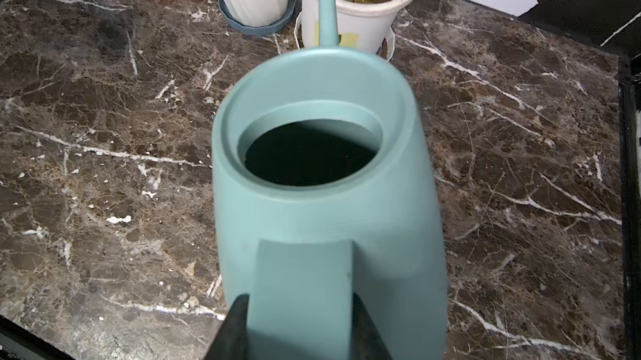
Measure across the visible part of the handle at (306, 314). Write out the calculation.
Real span ≈ 2.5 cm
Edges: (248, 314), (351, 315)
Apparent span = √((351 − 248)² + (315 − 314)²) = 103 px
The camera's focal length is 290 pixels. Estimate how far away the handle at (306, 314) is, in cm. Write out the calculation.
Depth = focal length × real span / apparent span = 290 × 2.5 / 103 = 7.0 cm
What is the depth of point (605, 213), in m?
0.414
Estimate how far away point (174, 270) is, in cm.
36.1
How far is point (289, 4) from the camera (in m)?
0.504
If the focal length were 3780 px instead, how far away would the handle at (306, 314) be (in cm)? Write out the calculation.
Depth = focal length × real span / apparent span = 3780 × 2.5 / 103 = 91.7 cm
